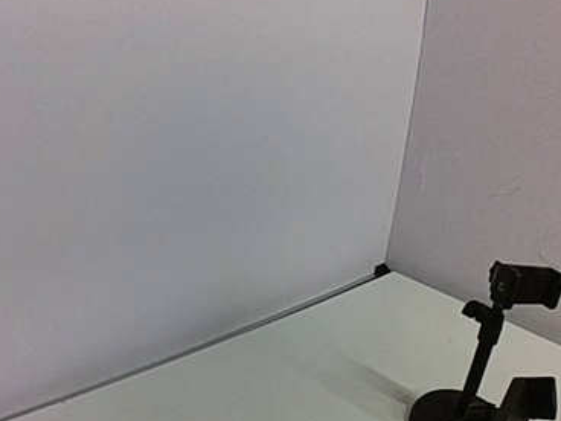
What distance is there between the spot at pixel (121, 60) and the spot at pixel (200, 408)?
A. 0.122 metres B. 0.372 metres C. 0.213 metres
B. 0.372 metres
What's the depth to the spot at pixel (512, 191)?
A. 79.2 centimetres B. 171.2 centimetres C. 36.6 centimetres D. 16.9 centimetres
A. 79.2 centimetres
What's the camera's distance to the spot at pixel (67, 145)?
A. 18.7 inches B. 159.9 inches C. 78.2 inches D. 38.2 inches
A. 18.7 inches
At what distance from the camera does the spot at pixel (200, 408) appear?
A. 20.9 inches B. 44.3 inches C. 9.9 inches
A. 20.9 inches
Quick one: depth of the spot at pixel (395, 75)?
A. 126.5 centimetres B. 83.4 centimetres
B. 83.4 centimetres
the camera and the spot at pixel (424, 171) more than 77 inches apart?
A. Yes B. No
B. No
